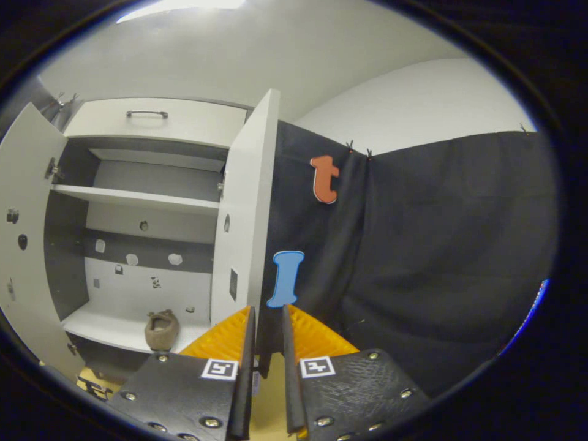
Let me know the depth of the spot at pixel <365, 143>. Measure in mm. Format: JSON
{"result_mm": 1427}
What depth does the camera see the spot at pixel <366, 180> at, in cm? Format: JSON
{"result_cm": 116.5}
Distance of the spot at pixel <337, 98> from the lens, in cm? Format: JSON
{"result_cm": 190.0}
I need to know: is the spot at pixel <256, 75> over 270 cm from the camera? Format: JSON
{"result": false}
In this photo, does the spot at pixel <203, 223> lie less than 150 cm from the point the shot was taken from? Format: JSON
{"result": true}
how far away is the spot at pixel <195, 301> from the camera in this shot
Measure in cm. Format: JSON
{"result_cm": 59.6}
